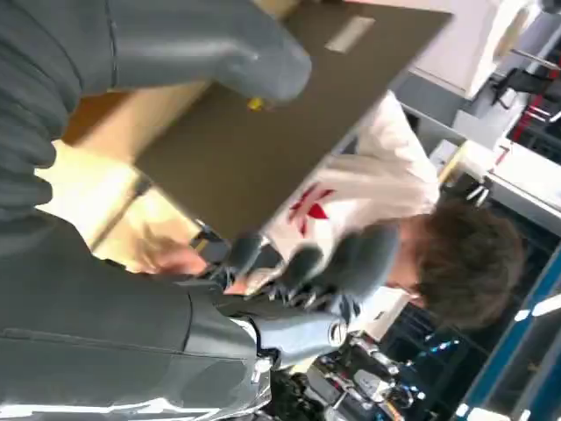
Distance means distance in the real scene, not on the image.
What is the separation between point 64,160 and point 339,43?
0.363 m

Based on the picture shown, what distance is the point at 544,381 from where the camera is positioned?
3.320 m

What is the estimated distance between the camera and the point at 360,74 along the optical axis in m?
0.421

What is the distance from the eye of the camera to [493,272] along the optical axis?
1.866 ft

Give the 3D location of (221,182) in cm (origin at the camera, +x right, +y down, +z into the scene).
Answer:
(-6.3, -3.0, 41.6)

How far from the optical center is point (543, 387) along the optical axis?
3306mm

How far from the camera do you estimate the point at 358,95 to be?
15.86 inches

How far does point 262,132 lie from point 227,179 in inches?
2.70

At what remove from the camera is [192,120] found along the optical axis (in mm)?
507

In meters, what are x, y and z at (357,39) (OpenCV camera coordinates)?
(0.095, -0.210, 0.459)

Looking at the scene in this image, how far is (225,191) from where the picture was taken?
40.6 centimetres

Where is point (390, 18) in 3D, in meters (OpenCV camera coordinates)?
(0.136, -0.236, 0.456)

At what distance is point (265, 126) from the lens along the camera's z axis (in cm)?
43.7

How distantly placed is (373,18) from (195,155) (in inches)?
11.06

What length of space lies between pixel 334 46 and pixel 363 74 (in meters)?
0.076

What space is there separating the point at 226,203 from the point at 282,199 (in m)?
0.065

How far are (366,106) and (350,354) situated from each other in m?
4.129

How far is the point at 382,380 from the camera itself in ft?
12.399
